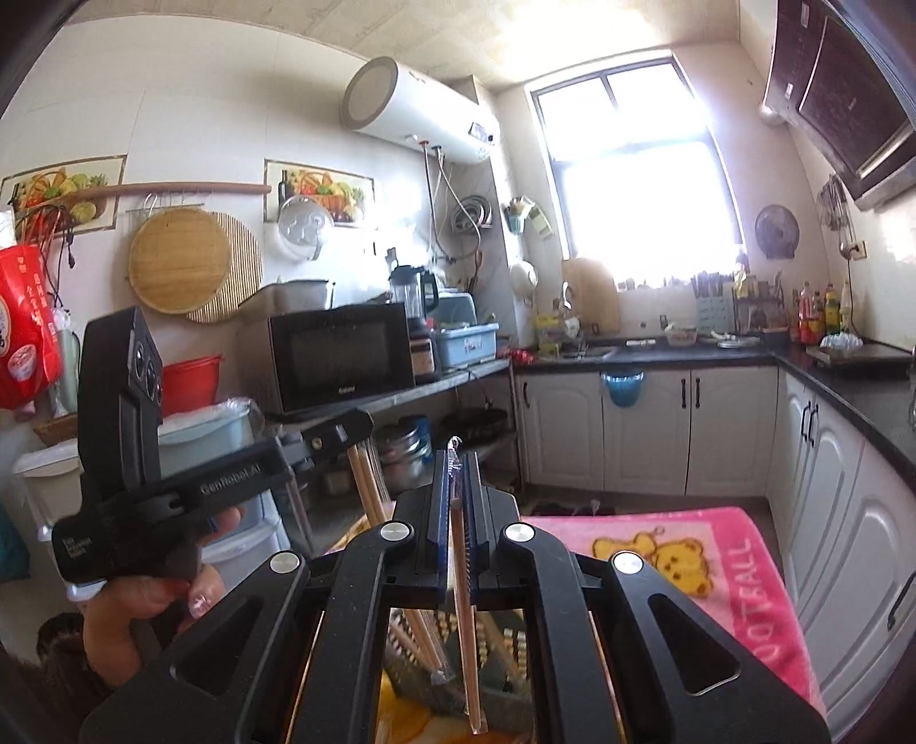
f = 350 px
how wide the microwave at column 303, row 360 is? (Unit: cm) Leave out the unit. 24.7
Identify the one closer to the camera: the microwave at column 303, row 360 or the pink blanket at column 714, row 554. pink blanket
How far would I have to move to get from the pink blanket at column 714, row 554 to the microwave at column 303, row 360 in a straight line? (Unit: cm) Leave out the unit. 98.7
